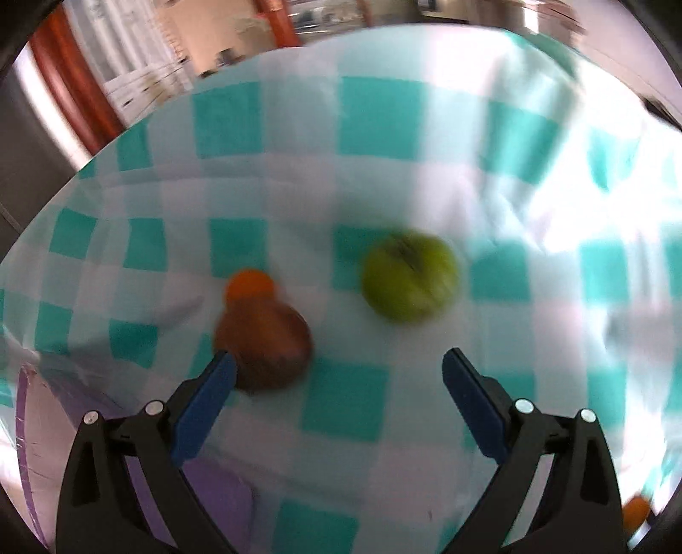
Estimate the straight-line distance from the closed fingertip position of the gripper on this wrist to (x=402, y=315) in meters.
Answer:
0.048

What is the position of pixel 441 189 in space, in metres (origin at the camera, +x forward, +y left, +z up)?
(0.170, -0.073, 0.065)

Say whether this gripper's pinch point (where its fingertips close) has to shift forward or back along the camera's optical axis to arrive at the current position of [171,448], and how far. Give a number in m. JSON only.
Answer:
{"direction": "back", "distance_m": 0.079}

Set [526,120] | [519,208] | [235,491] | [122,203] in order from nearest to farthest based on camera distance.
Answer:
[526,120] < [235,491] < [519,208] < [122,203]

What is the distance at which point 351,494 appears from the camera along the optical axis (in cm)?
12.7

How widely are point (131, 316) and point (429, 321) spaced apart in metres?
0.279

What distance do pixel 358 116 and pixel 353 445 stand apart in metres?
0.210

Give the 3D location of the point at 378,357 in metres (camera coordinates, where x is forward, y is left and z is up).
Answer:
(0.174, -0.027, -0.053)

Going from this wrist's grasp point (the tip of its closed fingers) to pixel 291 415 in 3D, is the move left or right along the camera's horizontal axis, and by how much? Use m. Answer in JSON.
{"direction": "left", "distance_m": 0.033}

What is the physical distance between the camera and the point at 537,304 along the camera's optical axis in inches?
6.42

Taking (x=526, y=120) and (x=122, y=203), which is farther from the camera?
(x=122, y=203)

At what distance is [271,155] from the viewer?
16.6 centimetres

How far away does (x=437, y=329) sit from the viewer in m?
0.176

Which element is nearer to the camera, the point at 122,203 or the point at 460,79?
the point at 460,79

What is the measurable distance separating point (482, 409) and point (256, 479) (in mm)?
162

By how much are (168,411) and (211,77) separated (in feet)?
0.644

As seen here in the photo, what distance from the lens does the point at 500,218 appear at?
0.179m

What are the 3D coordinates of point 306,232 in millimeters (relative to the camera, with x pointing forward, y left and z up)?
(204, 26, 38)

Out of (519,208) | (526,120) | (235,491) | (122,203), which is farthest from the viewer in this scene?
(122,203)

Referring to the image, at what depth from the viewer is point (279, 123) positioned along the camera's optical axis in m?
0.149

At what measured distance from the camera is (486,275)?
18.4 centimetres

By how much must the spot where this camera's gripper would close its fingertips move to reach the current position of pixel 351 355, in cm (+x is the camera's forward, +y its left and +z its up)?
(4.8, -0.8, -1.8)

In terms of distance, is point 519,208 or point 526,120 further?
point 519,208

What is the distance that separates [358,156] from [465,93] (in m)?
0.085

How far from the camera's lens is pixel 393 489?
0.125m

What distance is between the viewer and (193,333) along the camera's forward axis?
0.694ft

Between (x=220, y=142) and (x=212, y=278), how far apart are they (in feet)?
0.401
